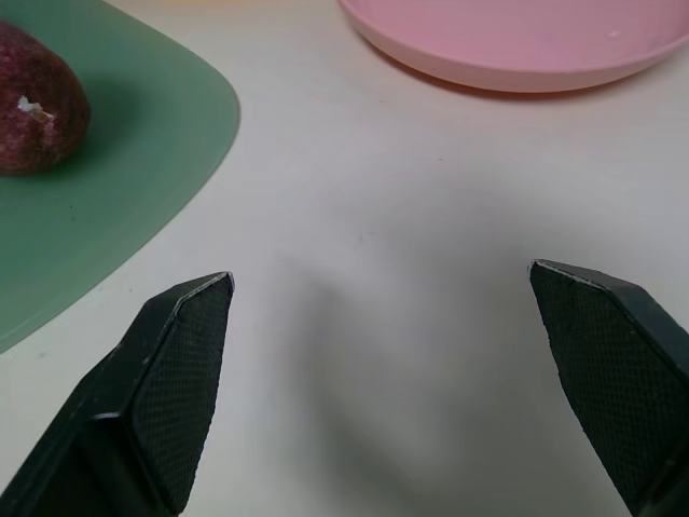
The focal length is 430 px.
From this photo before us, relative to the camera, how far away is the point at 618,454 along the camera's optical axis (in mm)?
70

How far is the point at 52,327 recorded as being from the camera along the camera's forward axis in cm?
14.6

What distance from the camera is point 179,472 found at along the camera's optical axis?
2.67 inches

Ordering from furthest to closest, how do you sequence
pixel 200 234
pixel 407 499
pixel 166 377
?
pixel 200 234 > pixel 407 499 > pixel 166 377

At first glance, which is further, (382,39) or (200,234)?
(382,39)

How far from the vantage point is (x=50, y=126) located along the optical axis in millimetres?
150

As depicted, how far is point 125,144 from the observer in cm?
19.0

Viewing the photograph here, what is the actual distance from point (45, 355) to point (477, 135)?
19.0 centimetres

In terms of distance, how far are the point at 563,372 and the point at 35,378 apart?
155 millimetres

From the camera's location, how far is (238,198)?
0.576 feet

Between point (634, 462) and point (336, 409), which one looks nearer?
point (634, 462)

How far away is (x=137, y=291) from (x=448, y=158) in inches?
5.35

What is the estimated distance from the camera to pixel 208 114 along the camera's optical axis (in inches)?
7.90

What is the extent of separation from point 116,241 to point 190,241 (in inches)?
1.13

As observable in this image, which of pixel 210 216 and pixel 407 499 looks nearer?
pixel 407 499

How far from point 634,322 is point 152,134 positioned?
0.643 feet

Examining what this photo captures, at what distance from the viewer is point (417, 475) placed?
11.7cm

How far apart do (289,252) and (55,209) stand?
10.0cm

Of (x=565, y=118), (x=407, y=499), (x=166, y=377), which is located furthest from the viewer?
(x=565, y=118)

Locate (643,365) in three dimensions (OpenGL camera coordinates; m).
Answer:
(0.045, -0.016, -0.065)

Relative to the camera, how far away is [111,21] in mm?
246

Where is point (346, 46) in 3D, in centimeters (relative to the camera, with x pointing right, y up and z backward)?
(0.1, 11.5, -22.9)

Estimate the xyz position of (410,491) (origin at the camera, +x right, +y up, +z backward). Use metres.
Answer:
(0.018, -0.063, -0.115)
